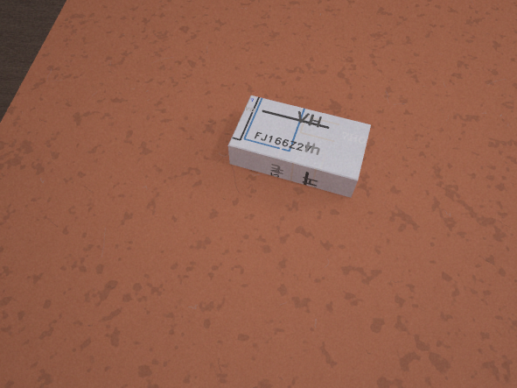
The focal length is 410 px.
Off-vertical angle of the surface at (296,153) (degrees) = 90°
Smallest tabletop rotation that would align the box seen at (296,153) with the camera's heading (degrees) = 72°
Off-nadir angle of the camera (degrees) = 30°
